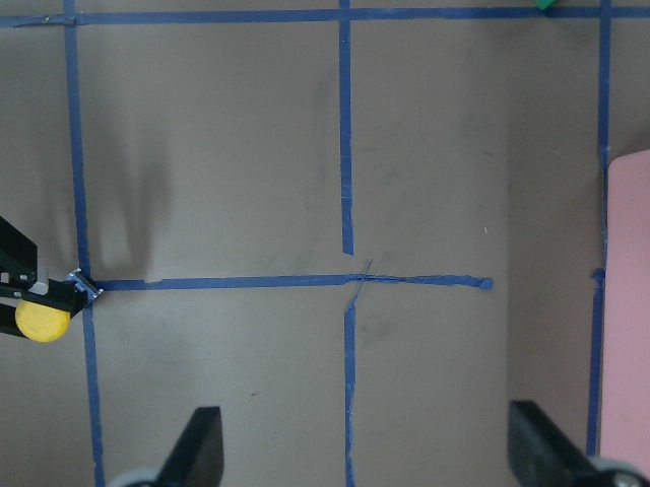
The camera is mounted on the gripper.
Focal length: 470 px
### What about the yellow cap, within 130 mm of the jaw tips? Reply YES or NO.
NO.

